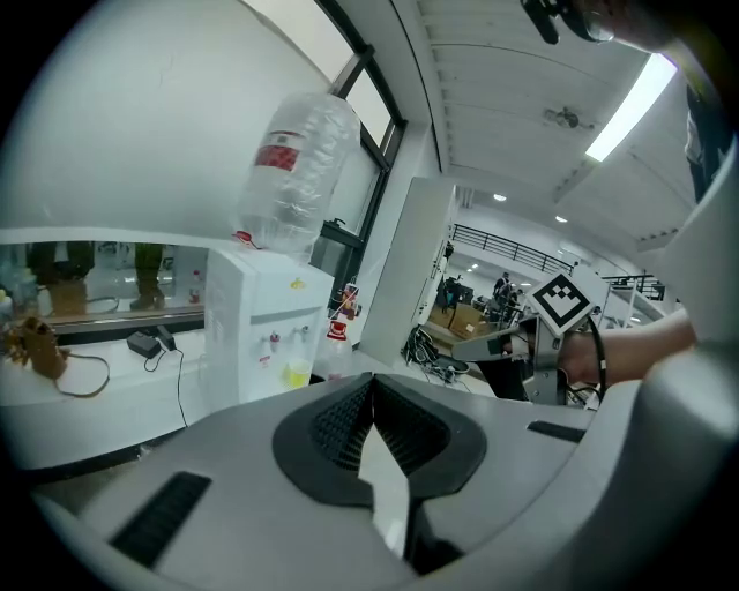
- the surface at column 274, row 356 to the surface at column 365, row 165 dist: 1.67 metres
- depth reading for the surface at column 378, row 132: 1.41 metres
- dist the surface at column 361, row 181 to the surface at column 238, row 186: 1.11 metres
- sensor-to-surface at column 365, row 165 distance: 1.39 metres
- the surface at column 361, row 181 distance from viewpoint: 1.46 metres
